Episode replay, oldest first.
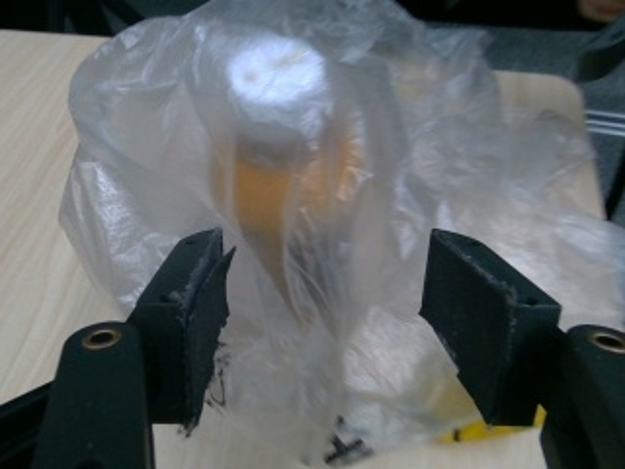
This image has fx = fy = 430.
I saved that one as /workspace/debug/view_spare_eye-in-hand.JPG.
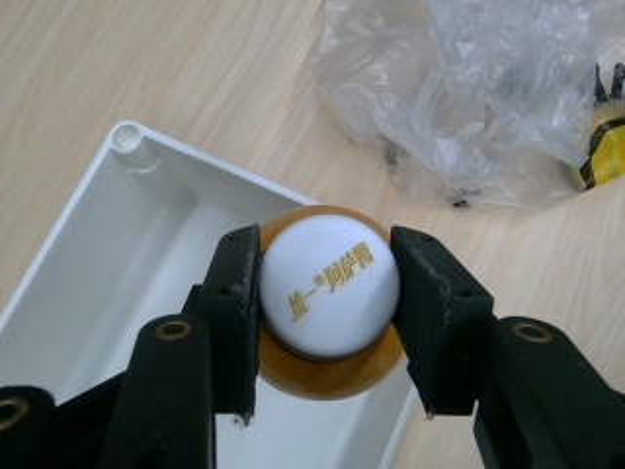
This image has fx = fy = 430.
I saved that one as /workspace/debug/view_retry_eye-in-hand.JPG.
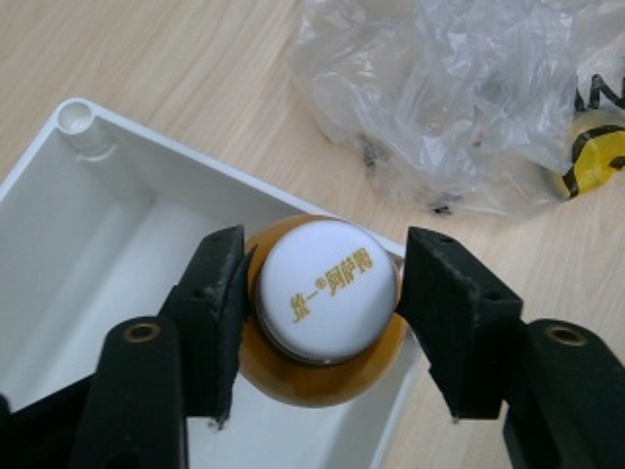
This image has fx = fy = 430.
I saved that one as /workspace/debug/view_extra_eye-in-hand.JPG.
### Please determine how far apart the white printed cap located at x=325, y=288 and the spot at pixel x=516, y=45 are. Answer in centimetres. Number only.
21.1

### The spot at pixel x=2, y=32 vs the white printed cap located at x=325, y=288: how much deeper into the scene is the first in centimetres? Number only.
20.2

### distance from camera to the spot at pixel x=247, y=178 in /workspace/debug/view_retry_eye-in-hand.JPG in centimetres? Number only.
21.7

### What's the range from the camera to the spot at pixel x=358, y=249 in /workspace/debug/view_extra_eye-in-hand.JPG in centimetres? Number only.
9.0

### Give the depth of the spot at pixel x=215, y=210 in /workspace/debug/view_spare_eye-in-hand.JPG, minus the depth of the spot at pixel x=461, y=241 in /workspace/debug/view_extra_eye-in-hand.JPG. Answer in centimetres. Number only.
-15.0

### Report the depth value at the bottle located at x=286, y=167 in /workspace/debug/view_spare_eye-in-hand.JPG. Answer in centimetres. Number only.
12.5

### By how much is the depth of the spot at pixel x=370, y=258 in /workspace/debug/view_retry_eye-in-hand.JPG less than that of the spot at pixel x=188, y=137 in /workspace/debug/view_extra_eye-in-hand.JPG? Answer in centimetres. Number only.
18.8

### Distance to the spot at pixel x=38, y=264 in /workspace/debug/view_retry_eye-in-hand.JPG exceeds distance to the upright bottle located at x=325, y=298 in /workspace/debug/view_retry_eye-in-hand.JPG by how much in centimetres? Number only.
12.1

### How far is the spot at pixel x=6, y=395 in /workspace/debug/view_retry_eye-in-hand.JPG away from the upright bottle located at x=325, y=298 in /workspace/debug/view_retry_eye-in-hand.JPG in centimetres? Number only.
5.5

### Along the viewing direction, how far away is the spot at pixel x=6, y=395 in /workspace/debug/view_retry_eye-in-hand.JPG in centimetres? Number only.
5.6

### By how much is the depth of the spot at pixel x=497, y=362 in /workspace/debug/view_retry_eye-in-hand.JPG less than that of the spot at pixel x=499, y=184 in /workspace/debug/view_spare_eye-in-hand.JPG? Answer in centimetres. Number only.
20.6

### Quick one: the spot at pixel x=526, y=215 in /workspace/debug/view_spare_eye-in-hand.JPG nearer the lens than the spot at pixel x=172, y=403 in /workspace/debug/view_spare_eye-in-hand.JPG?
no

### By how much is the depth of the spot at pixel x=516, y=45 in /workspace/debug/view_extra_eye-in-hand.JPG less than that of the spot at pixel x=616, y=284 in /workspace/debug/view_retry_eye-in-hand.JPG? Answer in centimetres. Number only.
4.9

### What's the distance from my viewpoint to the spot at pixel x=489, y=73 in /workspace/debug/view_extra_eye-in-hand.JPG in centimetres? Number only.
23.0

